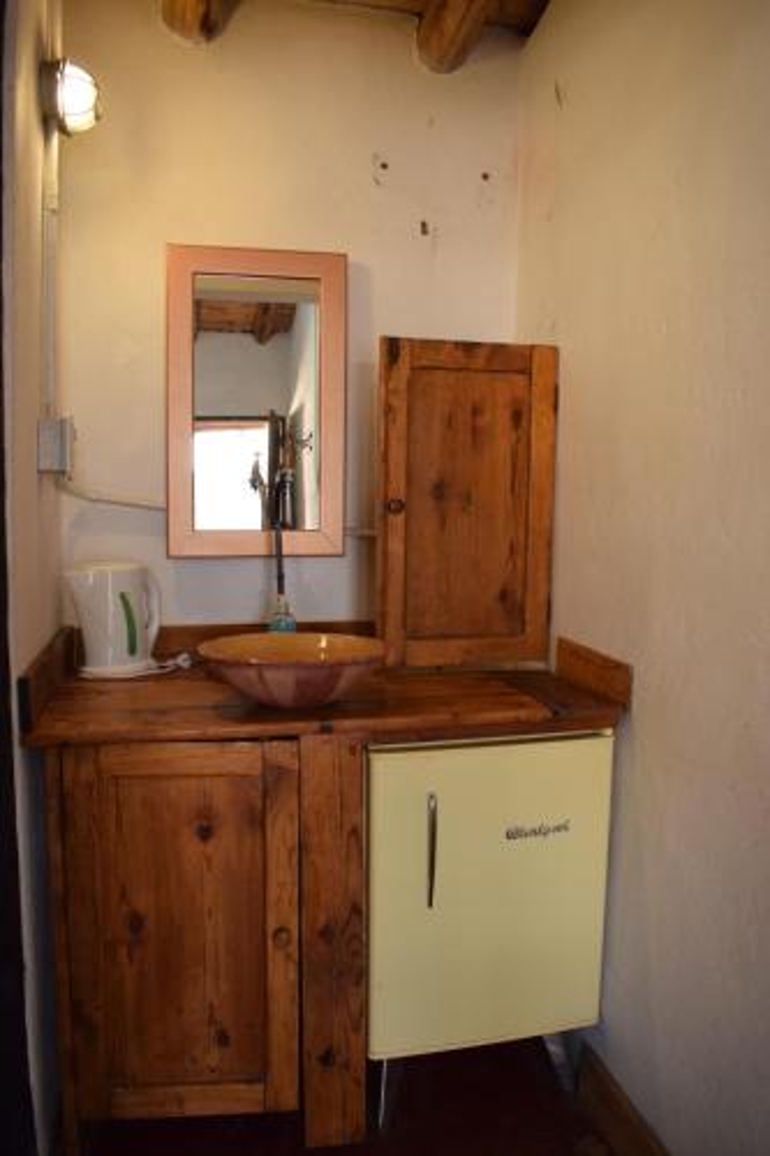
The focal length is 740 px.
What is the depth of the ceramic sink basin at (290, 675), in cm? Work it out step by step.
Edge pixels: (199, 657), (383, 657)
True size ≈ 31.3 cm
Size in the image = 383 − 199 = 184 px
Distance from the camera = focal length × true size ÷ size in the image = 740 × 31.3 ÷ 184 = 125.9 cm
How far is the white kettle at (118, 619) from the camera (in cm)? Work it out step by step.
Edge pixels: (113, 560), (113, 677)
True size ≈ 23.7 cm
Size in the image = 677 − 560 = 117 px
Distance from the camera = focal length × true size ÷ size in the image = 740 × 23.7 ÷ 117 = 149.9 cm
